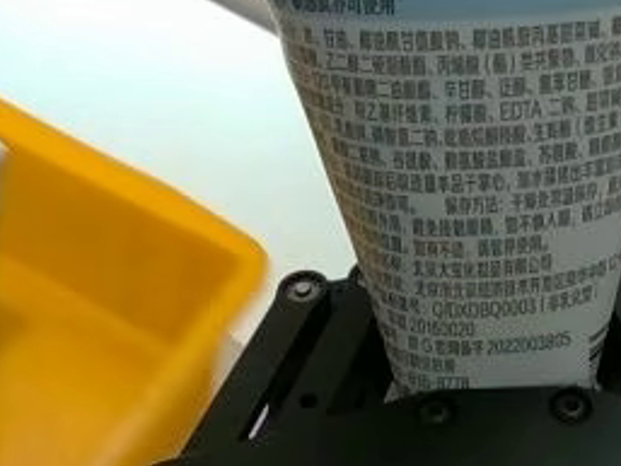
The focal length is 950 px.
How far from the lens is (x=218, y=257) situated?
34.0 centimetres

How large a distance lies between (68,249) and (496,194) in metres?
0.299

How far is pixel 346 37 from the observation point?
0.309 feet

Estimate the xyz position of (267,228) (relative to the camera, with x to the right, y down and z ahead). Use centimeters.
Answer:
(-1.9, -0.3, 44.6)

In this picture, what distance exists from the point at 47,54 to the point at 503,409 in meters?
0.426

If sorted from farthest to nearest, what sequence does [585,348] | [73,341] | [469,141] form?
[73,341], [585,348], [469,141]

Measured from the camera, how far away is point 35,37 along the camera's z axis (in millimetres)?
508

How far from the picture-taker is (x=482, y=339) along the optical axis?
12.2cm

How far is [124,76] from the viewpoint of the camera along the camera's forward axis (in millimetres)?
499

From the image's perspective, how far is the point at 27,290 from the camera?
0.394 m

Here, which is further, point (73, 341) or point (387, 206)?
point (73, 341)

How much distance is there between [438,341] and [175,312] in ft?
0.844

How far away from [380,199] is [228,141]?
38.0cm

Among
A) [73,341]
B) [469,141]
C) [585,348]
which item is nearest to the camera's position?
[469,141]

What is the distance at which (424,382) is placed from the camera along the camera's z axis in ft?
0.429

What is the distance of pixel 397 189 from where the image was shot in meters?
0.106

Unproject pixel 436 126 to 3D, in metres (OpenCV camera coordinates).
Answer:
(0.013, -0.011, 0.098)

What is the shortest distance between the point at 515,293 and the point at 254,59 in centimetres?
43.0

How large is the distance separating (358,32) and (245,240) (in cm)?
25.0

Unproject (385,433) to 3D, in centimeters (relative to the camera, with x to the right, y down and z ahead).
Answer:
(1.0, 2.4, 12.0)

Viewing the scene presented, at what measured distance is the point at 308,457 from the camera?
11.9 centimetres
